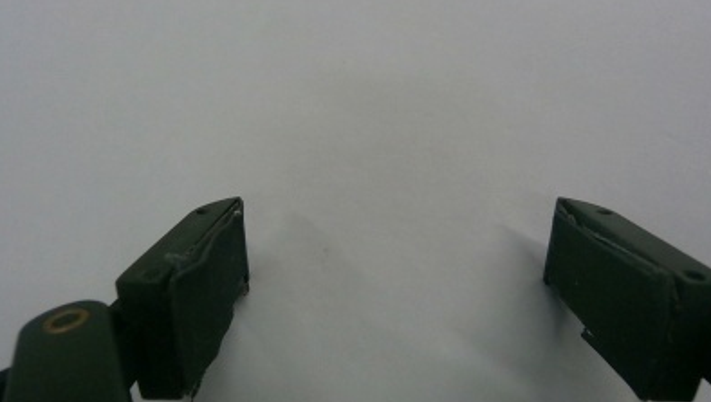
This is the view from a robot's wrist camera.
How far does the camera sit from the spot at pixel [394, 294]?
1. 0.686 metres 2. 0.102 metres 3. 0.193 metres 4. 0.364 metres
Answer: 2
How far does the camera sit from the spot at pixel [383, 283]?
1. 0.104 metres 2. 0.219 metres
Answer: 1
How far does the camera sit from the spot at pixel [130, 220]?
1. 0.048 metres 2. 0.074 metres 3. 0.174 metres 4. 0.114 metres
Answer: 4
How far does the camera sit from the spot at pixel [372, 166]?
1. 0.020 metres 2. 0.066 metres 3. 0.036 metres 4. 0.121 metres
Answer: 4
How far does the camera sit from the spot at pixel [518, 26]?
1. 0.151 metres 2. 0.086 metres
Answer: 1
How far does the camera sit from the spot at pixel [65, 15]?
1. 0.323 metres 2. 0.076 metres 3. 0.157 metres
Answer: 3
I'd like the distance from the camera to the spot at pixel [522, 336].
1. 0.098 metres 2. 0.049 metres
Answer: 1
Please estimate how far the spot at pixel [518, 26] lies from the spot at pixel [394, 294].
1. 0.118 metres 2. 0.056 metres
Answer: 1
